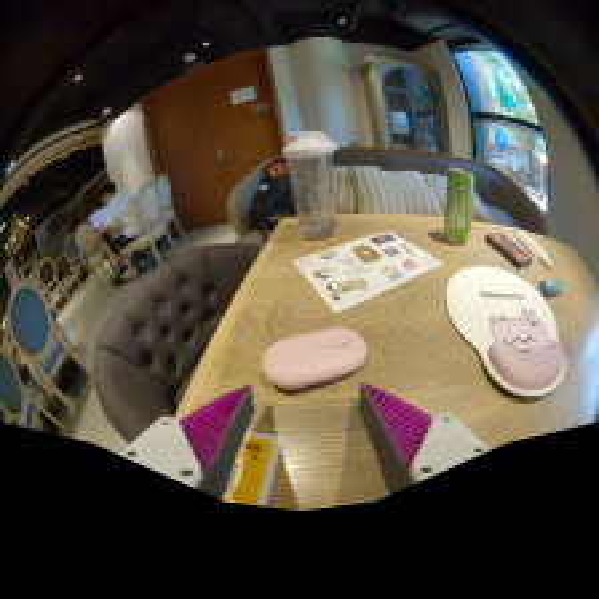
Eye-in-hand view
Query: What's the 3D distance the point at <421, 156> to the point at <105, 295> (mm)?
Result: 3528
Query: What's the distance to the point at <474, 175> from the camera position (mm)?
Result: 1038
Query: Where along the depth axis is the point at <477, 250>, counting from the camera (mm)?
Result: 360
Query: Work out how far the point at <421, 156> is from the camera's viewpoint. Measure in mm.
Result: 1137
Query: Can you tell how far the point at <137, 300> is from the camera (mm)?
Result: 499
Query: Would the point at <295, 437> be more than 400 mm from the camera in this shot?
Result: nope
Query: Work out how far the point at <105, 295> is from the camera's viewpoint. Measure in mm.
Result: 2188
